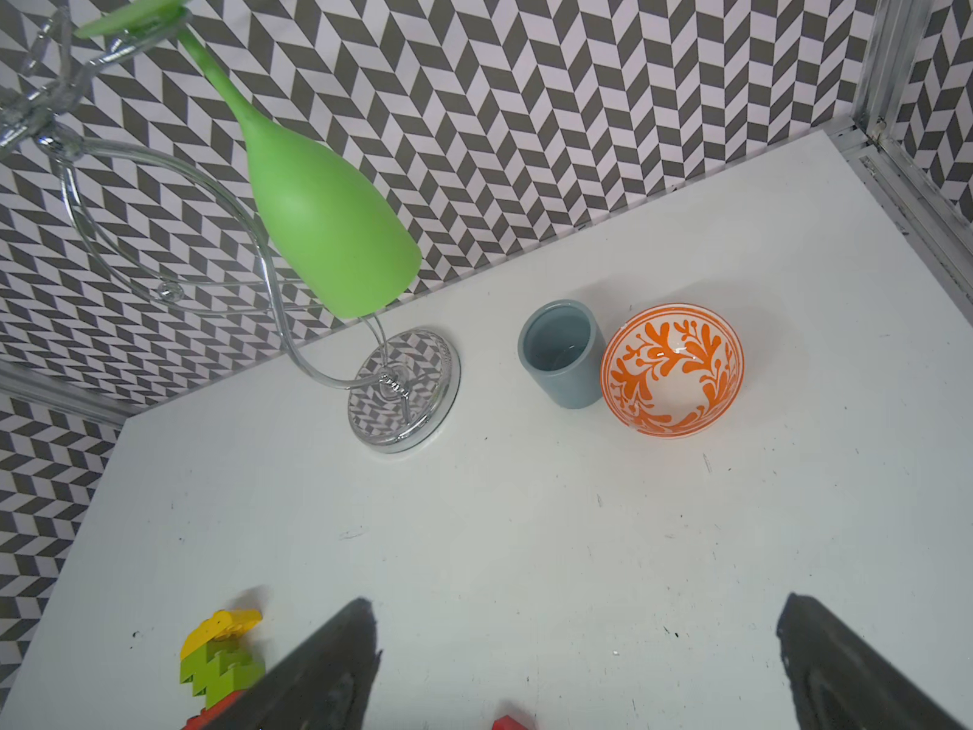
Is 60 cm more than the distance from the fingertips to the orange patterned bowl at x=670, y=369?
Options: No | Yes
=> Yes
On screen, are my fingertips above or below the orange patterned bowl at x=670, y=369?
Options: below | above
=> below
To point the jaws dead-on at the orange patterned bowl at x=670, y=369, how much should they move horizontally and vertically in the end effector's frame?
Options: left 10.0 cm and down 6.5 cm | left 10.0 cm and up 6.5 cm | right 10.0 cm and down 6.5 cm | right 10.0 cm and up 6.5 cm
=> right 10.0 cm and down 6.5 cm
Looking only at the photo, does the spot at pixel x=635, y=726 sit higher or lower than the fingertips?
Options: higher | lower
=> lower
